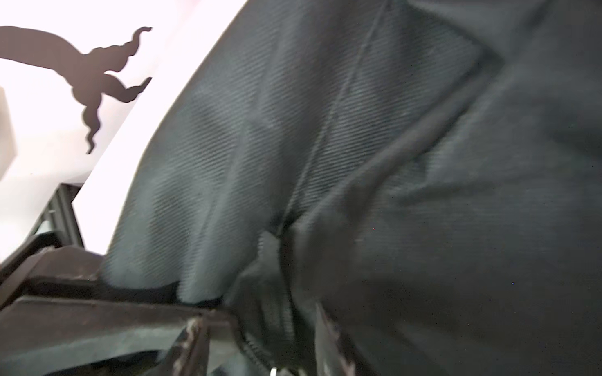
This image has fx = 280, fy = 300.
quick q: the spot at 43,343 farther from cam than the spot at 37,17? (yes/no)
no
Camera-to-spot at 122,300 range?
9.3cm
What's the as-the-crow-flies distance from the spot at 64,146 to the spot at 43,343?
49.8cm
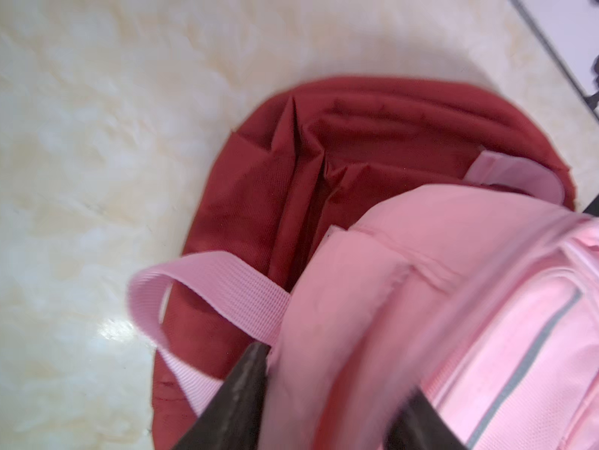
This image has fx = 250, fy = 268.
Camera-to-spot at 455,47 range?
24.0cm
What's the as-the-crow-flies distance from the spot at 465,124 to the spot at 124,309?
30.3cm
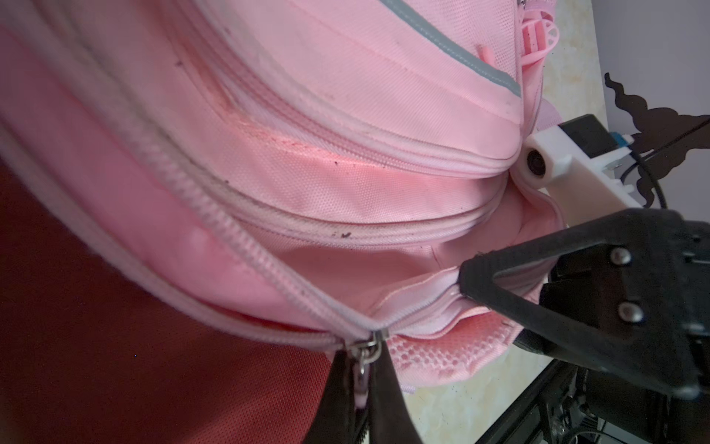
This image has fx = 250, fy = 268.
Camera-to-spot at 404,94 range?
10.2cm
What's the as-the-crow-flies distance from the spot at 274,93 to the spot at 404,94?
5.5cm
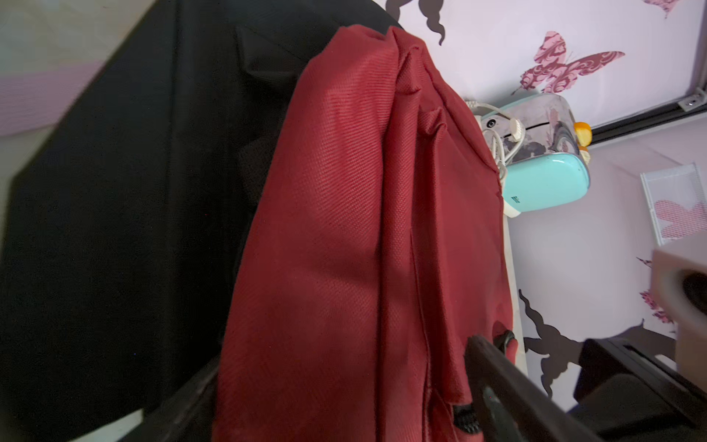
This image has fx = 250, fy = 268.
Camera-to-spot at 340,244 range?
9.0cm
What's the as-the-crow-flies distance from the spot at 588,355 to the spot at 164,167?
24.5cm
